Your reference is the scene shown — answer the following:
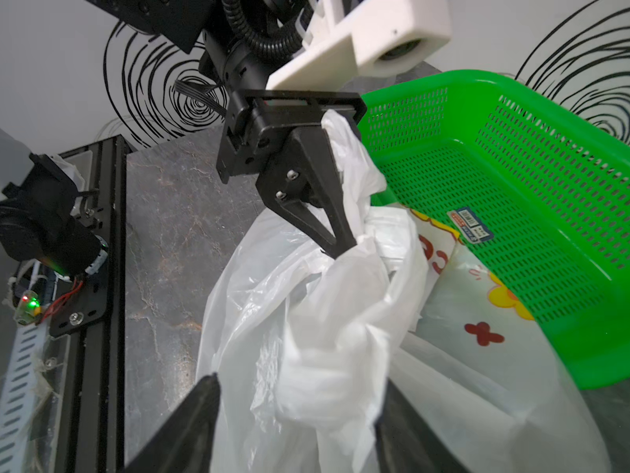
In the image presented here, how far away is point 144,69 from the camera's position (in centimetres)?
48.9

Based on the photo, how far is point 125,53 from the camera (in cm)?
46.0

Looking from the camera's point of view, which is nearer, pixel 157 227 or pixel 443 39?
pixel 443 39

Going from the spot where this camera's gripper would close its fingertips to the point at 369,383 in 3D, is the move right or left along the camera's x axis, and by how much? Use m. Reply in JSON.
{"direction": "right", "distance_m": 0.027}

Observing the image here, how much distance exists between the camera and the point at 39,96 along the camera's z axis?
44.4 cm

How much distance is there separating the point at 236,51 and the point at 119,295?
327 millimetres

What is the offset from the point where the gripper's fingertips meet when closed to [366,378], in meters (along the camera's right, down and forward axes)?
(0.026, 0.000, 0.008)

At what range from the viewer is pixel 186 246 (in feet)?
1.233

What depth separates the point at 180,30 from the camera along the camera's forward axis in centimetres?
15.7

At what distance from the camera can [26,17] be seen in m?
0.378

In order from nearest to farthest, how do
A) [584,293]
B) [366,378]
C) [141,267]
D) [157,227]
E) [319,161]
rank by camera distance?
[366,378] → [319,161] → [584,293] → [141,267] → [157,227]

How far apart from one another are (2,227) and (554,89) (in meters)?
0.799

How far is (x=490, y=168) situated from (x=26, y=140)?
2.771 feet

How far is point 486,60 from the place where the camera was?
0.565 m

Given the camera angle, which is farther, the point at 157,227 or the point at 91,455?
the point at 157,227

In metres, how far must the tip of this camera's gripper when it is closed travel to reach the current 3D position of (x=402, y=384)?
0.071

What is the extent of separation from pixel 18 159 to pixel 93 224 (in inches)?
6.05

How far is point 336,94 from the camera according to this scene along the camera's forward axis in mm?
167

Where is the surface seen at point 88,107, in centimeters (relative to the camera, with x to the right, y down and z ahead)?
(-45.0, -23.9, 48.7)

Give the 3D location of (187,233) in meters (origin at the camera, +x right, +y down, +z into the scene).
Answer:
(-0.197, -0.004, 0.390)

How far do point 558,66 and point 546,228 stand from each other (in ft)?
0.957

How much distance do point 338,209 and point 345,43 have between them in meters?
0.072

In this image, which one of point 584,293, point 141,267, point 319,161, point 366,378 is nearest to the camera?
point 366,378

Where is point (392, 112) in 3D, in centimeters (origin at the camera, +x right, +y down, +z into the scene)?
(11.7, -17.7, 41.6)

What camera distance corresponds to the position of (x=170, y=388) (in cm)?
27.4

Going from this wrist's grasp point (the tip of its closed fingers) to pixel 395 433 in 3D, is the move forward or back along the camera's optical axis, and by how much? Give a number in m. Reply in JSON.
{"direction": "back", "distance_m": 0.021}
